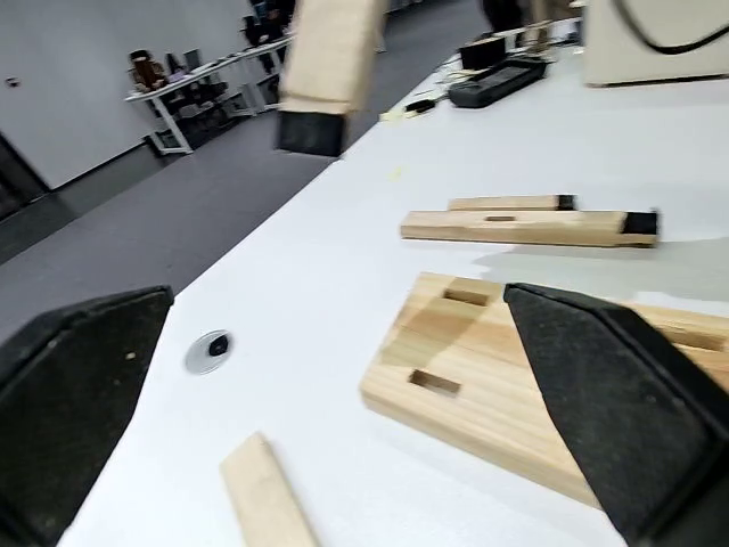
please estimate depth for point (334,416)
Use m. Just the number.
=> 0.28
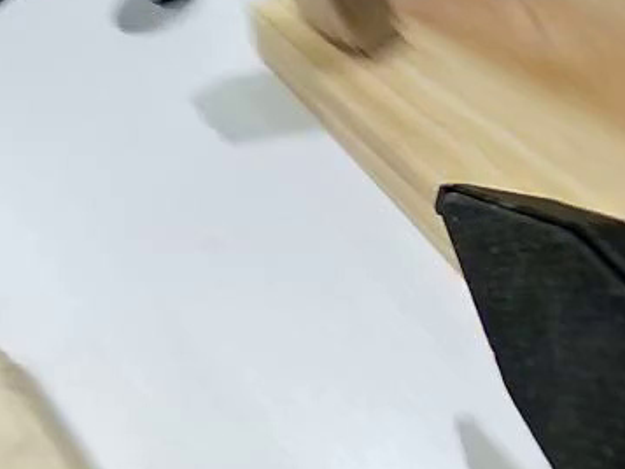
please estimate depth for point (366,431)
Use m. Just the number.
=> 0.17
